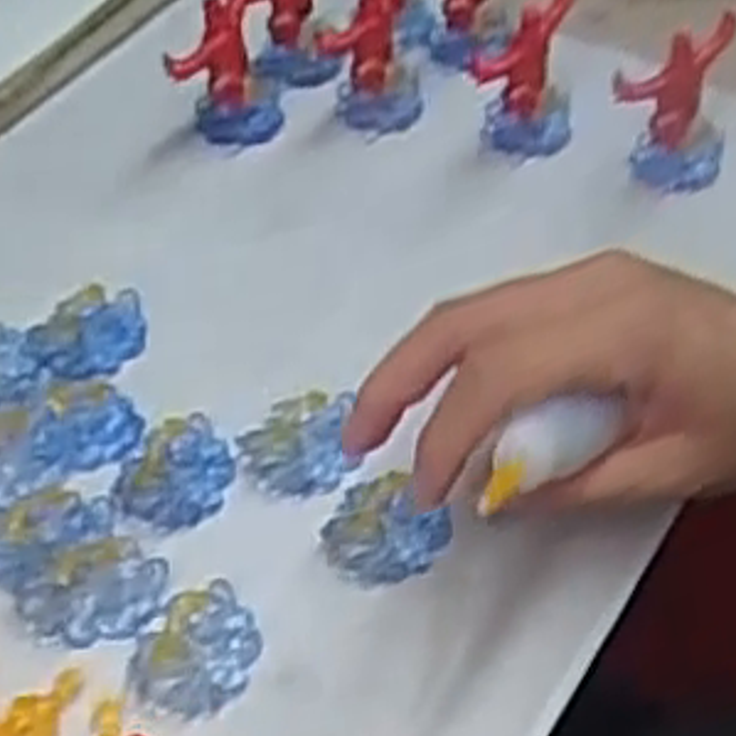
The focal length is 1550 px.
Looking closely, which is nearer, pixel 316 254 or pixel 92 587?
pixel 92 587

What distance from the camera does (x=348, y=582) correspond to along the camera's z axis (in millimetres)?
408

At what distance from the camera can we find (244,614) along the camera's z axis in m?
0.397

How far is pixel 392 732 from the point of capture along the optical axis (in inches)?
14.92

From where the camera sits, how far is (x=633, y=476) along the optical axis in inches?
15.26

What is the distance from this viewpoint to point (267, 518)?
42.3cm

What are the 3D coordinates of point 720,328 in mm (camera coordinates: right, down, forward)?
(90, -10, 393)

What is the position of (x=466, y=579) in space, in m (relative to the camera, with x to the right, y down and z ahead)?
(0.026, 0.056, 0.408)

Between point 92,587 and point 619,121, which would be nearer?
point 92,587

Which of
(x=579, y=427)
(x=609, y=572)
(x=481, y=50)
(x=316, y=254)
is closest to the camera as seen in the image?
(x=579, y=427)

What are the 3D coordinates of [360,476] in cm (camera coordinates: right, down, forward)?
(-0.2, 3.0, 42.7)

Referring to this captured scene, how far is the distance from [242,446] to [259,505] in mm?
19

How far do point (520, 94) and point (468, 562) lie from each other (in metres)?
0.185

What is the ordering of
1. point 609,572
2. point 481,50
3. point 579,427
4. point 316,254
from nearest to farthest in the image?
point 579,427 → point 609,572 → point 316,254 → point 481,50

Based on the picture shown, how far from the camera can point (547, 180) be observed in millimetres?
527

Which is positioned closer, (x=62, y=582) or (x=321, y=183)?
(x=62, y=582)

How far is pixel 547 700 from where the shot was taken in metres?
0.387

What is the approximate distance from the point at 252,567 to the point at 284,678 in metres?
0.033

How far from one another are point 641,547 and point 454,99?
0.192 metres

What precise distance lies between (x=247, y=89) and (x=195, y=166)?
31 mm

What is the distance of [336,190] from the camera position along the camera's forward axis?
1.699 feet

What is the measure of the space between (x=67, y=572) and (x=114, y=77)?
8.37 inches

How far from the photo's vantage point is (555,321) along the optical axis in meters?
0.377
